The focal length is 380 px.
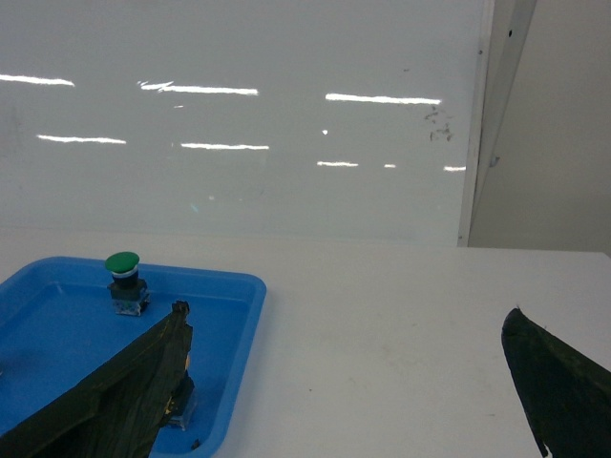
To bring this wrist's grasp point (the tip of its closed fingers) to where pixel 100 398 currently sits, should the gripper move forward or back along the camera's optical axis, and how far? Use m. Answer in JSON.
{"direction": "back", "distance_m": 0.033}

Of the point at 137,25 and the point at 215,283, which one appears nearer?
the point at 215,283

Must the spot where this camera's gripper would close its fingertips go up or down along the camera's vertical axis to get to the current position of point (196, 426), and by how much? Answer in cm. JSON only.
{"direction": "down", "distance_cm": 14.8}

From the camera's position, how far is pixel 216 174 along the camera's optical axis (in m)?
0.646

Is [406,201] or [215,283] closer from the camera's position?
[215,283]

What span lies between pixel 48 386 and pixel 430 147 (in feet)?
2.009

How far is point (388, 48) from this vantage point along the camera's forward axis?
1.980ft

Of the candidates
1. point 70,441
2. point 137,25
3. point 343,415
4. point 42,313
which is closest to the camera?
point 70,441

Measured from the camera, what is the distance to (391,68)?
2.015 feet

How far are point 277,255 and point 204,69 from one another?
0.317m

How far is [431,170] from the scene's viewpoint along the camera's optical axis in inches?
25.75

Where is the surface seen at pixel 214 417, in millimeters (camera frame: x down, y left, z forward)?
(167, 91, 362)

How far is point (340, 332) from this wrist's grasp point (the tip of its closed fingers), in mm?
382

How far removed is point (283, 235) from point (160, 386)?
588 mm

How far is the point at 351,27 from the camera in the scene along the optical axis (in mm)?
593

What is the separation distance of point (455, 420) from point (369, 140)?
1.428ft

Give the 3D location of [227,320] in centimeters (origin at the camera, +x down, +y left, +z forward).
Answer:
(9.9, 10.3, 47.4)

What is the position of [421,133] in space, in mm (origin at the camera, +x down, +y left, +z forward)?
(-179, -184, 640)

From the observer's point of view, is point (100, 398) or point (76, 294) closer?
point (100, 398)

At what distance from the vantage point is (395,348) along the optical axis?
0.453 m

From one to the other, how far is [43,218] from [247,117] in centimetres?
39.8

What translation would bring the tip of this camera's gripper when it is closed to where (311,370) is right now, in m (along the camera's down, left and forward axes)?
(0.120, 0.009, 0.317)

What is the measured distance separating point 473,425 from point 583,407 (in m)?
0.348

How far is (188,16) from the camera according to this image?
586 millimetres

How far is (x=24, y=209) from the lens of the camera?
2.173ft

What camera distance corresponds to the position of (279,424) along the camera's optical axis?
362 millimetres

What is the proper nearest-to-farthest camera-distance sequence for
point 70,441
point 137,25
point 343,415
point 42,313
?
point 70,441
point 343,415
point 42,313
point 137,25
